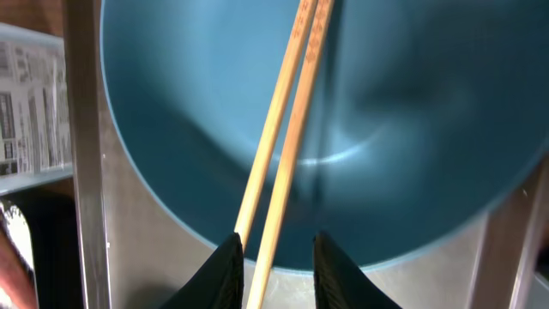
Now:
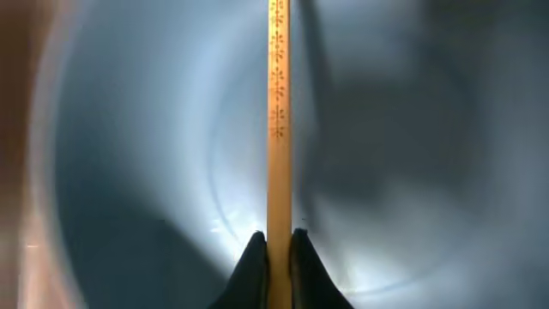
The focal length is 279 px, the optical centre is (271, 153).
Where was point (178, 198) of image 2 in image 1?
[195, 104]
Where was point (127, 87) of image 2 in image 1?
[152, 20]
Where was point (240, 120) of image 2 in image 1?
[235, 41]
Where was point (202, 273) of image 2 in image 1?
[215, 156]
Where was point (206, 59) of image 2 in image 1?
out of view
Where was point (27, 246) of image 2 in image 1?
[102, 156]
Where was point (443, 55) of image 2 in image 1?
out of view
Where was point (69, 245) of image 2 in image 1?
[124, 124]
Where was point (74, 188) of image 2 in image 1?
[124, 89]
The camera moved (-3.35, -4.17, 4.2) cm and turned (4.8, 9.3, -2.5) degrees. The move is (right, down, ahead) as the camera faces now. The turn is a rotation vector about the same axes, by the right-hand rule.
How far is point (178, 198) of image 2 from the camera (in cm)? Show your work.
Match in image 1: (195, 104)
Lens distortion: small
With the camera's turn undone = (195, 104) rotated by (-4.8, -9.3, 2.5) degrees = (147, 121)
Disparity in y = 121 - 198 = -77 px
Pixels from centre = 121 - 153 = -32 px
Depth = (focal length * move down - pixels from centre * move ahead) / disparity = (279 * (-4.17) - (-32) * 4.2) / (-77) = (-1163.43 - (-134.4)) / (-77) = -1029.03 / (-77) = 13.4 cm
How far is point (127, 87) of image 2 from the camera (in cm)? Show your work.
Match in image 1: (152, 20)
Lens distortion: small
With the camera's turn undone = (152, 20) rotated by (-4.8, -9.3, 2.5) degrees = (106, 32)
Disparity in y = 32 - 87 = -55 px
Pixels from centre = 32 - 153 = -121 px
Depth = (focal length * move down - pixels from centre * move ahead) / disparity = (279 * (-4.17) - (-121) * 4.2) / (-55) = (-1163.43 - (-508.2)) / (-55) = -655.23 / (-55) = 11.9 cm
